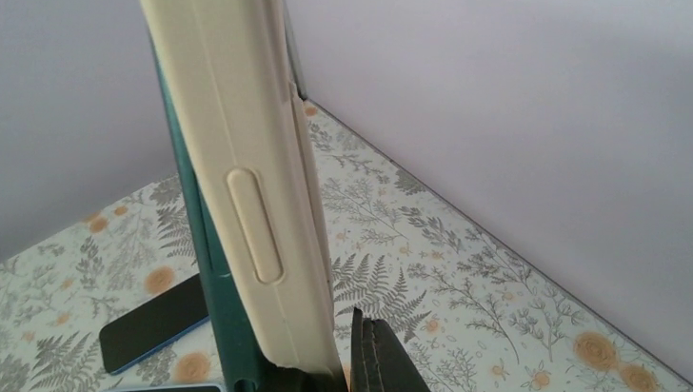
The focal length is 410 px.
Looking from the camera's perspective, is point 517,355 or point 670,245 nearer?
point 670,245

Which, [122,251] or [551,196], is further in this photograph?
[122,251]

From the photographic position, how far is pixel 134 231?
611mm

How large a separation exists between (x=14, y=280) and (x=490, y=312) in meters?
0.66

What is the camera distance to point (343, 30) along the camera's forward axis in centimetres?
58.4

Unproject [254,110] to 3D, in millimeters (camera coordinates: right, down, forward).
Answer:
(-11, -10, 47)

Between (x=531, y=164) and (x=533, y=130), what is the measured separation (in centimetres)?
3.9

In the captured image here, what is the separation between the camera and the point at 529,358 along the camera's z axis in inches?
16.68

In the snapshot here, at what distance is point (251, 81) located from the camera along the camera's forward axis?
0.05 metres

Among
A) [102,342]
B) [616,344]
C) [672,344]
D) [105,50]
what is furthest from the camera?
[105,50]

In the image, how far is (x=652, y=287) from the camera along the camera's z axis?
37.5 cm

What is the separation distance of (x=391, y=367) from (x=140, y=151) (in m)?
0.74

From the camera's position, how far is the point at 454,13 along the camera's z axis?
0.40 m

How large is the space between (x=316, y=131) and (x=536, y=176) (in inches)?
15.74

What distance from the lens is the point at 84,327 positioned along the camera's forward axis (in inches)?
20.04

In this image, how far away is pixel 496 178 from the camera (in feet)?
1.56

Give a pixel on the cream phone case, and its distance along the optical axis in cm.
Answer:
(242, 159), 5.0 cm

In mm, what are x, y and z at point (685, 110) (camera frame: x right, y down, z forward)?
(228, -57, 281)
